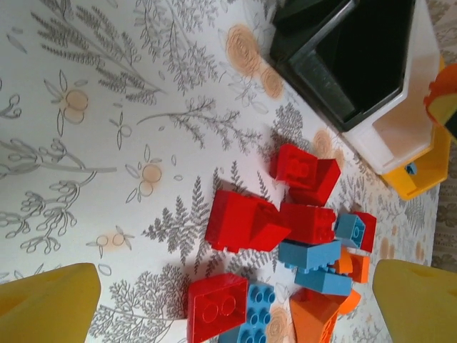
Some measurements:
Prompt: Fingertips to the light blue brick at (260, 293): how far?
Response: Looks like 5.2 in.

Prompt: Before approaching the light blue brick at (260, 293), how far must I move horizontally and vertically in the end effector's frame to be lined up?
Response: Move 0.8 in right and 4.1 in down.

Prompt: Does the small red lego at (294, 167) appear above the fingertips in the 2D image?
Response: Yes.

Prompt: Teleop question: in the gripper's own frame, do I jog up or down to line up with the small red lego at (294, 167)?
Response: Shift down.

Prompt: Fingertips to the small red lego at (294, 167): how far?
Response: Looks like 6.4 in.

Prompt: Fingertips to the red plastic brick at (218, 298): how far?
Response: Looks like 4.2 in.

